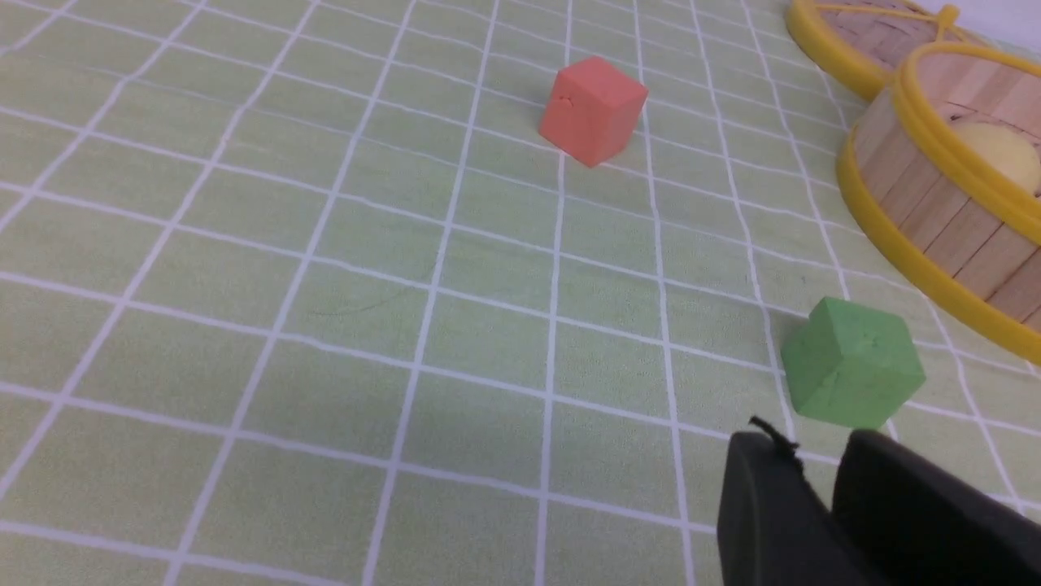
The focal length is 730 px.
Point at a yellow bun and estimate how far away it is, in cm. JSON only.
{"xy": [999, 145], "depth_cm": 37.4}
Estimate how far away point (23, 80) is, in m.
0.301
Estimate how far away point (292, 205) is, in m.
0.293
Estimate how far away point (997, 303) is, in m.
0.358
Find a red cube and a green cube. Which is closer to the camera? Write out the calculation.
Red cube: pixel (598, 98), depth ≈ 34.9 cm
Green cube: pixel (855, 373), depth ≈ 27.4 cm
Depths: 27.4 < 34.9
Closer: green cube
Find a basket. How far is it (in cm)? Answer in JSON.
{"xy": [948, 218], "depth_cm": 36.2}
